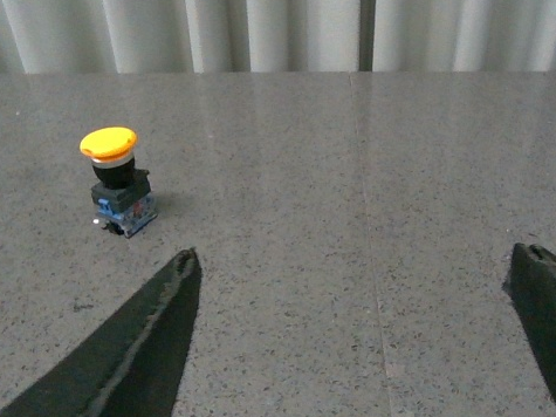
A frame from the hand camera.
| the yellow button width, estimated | 0.038 metres. |
